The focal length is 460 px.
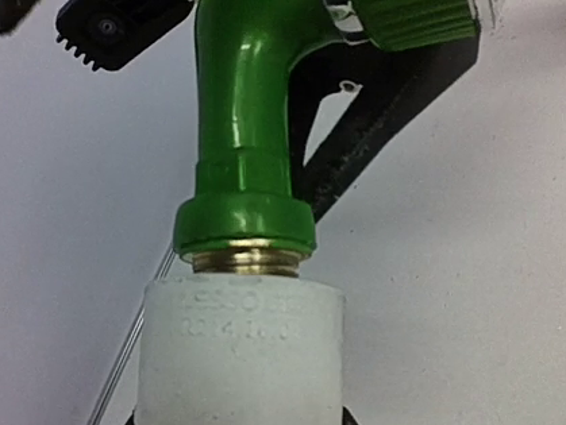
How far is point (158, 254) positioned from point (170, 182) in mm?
110

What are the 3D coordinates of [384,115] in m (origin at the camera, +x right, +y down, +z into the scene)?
(0.029, -0.027, 0.125)

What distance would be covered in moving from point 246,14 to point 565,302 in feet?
1.106

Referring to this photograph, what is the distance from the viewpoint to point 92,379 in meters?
0.568

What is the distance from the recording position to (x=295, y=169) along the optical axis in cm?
12.7

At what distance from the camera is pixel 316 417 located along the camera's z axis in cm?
7.1

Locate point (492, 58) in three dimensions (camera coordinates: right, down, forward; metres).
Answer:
(0.249, -0.177, 0.483)

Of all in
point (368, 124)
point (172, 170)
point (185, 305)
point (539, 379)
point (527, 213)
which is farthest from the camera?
point (172, 170)

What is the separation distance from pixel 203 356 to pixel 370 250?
390 mm

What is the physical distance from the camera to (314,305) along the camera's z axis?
0.246ft

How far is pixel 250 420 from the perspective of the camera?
0.214 ft

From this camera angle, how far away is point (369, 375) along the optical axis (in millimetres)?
371

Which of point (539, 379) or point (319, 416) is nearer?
point (319, 416)

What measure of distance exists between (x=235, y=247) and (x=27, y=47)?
58.1 cm

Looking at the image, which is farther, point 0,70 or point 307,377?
point 0,70

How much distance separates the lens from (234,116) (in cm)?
7.9

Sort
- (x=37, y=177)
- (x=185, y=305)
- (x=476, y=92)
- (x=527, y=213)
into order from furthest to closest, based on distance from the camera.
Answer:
(x=37, y=177) → (x=476, y=92) → (x=527, y=213) → (x=185, y=305)

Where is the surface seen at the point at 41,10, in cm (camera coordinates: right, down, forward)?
(-32.2, -27.2, 51.6)

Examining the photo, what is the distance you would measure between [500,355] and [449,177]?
0.187 metres

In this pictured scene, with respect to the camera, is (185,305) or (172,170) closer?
(185,305)

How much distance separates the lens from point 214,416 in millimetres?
65

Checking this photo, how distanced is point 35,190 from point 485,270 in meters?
0.513

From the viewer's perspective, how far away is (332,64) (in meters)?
0.138
